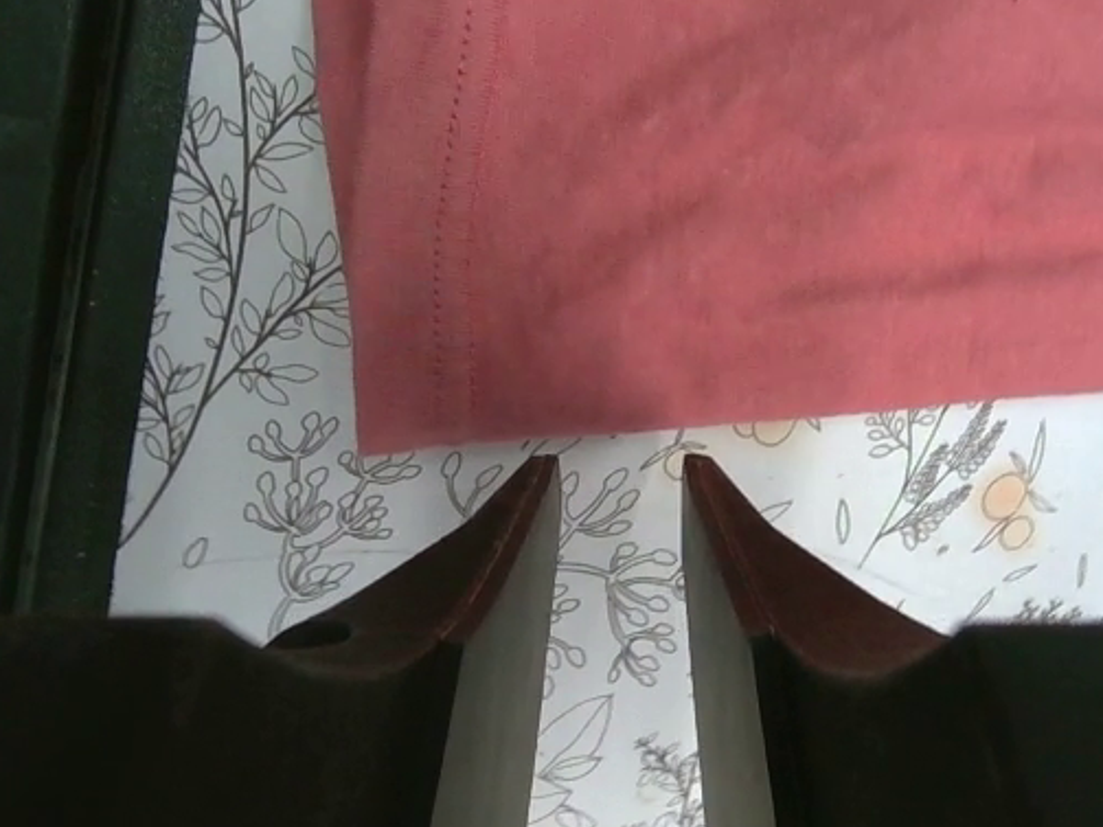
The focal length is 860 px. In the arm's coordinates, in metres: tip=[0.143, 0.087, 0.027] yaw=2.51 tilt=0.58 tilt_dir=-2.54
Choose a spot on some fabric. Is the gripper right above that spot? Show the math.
Fabric: at (729, 121)
Where the gripper would land: (599, 433)
Error right in the picture ≈ 0.022 m
Error up in the picture ≈ 0.057 m
Picture right, in the arm's axes = (cos(yaw), sin(yaw)) = (cos(2.51), sin(2.51)) = (-0.807, 0.590)
Picture up, in the arm's axes = (-sin(yaw), cos(yaw)) = (-0.590, -0.807)
Move = error right × picture right + error up × picture up = 0.022 × (-0.807, 0.590) + 0.057 × (-0.590, -0.807) = (-0.051, -0.033) m
New position = tip + move = (0.143, 0.087) + (-0.051, -0.033) = (0.092, 0.054) m
Length of the move = √((-0.051)² + (-0.033)²) = 0.061 m
Lined up (within 0.02 m)? 0.061 ≥ 0.02, so no
